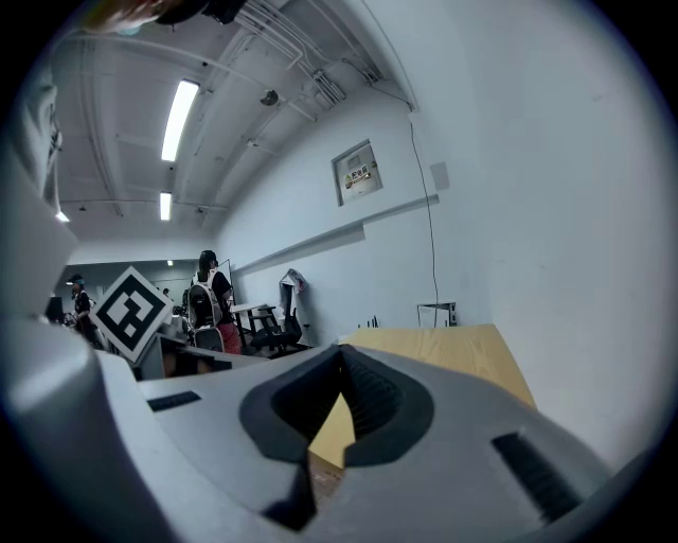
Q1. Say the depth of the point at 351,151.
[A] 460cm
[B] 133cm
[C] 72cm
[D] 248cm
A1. B

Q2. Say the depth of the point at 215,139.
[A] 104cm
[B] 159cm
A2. B

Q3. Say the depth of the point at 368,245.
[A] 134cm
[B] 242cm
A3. A

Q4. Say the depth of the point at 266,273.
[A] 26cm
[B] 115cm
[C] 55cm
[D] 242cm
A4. D

